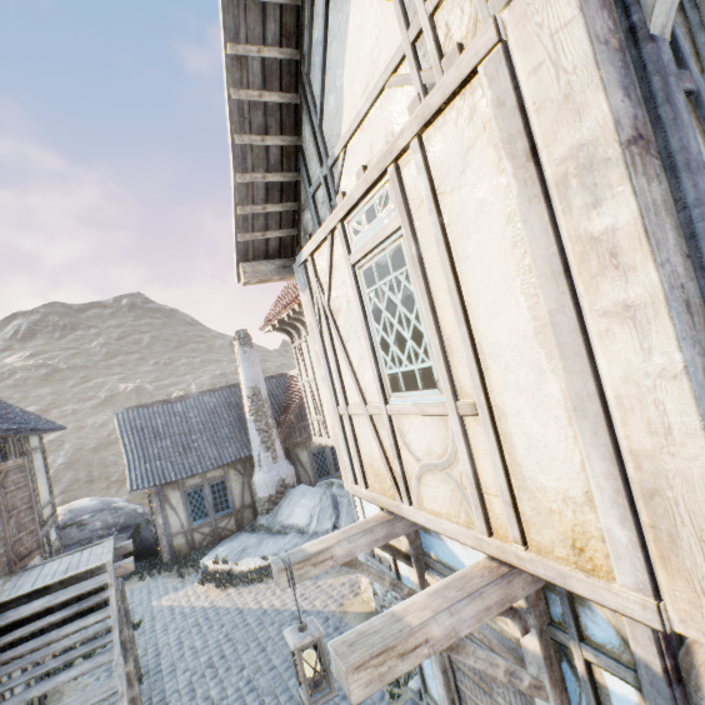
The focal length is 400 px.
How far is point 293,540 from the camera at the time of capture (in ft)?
43.3

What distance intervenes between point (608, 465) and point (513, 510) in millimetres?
788

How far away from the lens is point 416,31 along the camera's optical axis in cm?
274

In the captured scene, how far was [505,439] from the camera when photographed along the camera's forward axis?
2521 millimetres

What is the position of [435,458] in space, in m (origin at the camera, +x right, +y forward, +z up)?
(0.66, 3.24, -0.85)

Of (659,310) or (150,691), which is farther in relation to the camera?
(150,691)

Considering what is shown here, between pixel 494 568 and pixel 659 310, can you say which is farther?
pixel 494 568

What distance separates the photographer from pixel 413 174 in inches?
110

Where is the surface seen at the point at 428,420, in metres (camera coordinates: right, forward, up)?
(0.60, 3.23, -0.54)

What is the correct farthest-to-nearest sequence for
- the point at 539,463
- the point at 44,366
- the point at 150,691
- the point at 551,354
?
1. the point at 44,366
2. the point at 150,691
3. the point at 539,463
4. the point at 551,354

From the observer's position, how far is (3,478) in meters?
8.23

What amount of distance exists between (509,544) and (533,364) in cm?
125

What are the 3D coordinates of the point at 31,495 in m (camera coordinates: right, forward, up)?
(-7.40, 9.11, -3.30)

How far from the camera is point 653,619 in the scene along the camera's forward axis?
1868 mm

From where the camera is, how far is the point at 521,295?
2202mm

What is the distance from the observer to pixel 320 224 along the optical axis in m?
4.77

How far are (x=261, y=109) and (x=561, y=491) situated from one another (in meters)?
4.68

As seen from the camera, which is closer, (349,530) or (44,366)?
(349,530)

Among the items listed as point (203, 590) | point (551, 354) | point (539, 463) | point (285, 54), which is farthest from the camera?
point (203, 590)

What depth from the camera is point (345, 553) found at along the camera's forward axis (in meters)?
3.70

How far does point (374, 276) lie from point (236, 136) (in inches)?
97.6

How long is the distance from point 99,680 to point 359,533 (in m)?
9.63

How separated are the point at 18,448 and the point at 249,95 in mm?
11254
